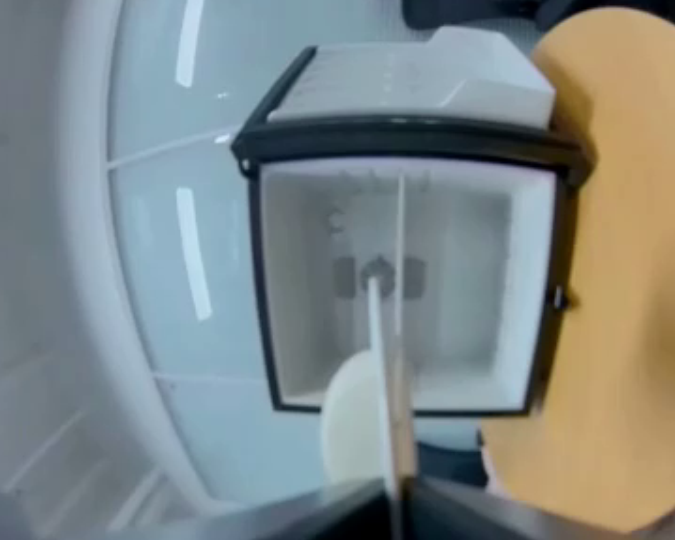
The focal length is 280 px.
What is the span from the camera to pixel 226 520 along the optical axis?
5.4 centimetres

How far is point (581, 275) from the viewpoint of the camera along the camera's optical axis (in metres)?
0.306

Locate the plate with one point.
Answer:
(348,424)

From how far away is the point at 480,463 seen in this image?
3.157ft

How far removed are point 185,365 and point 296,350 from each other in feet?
3.834

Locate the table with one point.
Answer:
(674, 264)

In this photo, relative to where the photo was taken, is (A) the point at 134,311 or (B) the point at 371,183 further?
(A) the point at 134,311

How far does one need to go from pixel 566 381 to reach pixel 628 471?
168mm

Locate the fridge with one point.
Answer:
[401, 275]

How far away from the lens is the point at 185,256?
1.242 m

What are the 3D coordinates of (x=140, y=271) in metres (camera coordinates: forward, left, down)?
(1.321, 0.964, -0.032)

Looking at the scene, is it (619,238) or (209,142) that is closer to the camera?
(619,238)

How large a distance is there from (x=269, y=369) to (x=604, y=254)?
510 mm

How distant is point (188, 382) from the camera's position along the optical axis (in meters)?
1.380

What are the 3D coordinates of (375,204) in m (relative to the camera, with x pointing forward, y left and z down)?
(0.580, -0.073, -0.134)

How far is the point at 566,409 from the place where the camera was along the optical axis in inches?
11.28

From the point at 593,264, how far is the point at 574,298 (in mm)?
61

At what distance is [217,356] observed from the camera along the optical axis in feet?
4.272

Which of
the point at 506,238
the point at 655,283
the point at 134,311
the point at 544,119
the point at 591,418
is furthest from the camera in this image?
the point at 134,311

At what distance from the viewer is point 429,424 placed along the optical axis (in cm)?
108.7
